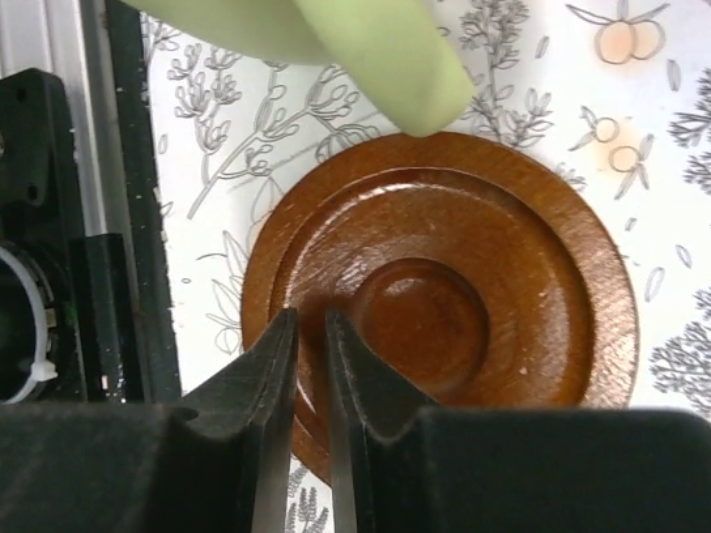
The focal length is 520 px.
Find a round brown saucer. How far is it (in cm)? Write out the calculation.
Position in the image: (473, 269)
Endpoints: (243, 336), (612, 244)
Size in the image = √((612 − 243)² + (336 − 244)²) = 380 px
Physical size ≈ 10.7 cm
Depth = focal length × physical size ÷ size in the image = 520 × 10.7 ÷ 380 = 14.6 cm
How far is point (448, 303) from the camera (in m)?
0.143
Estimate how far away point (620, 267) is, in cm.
12.5
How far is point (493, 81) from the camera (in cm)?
14.3
